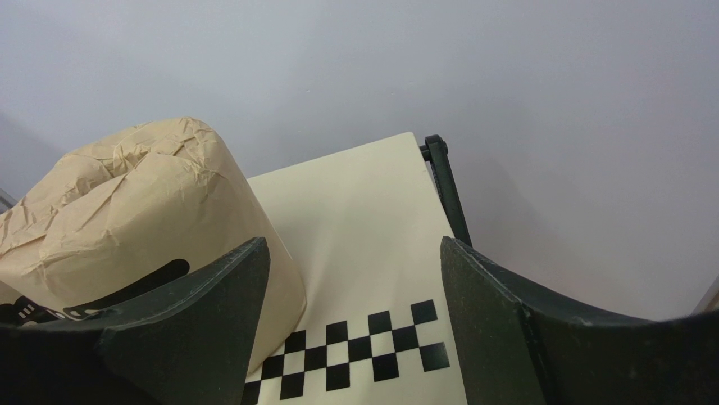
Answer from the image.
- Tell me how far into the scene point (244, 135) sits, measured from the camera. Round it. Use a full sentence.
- The distance between the lens and point (244, 135) is 0.45 meters.
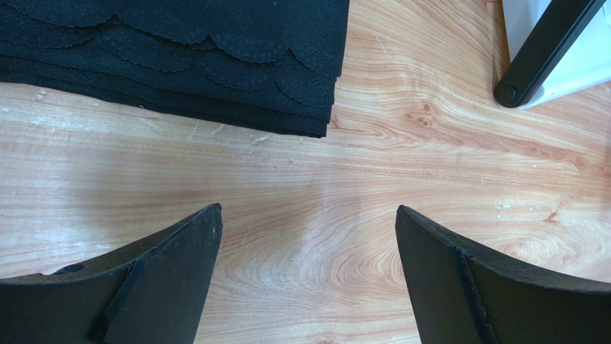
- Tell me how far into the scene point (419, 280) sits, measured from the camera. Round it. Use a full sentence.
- The distance between the lens and point (419, 280) is 0.12 meters.
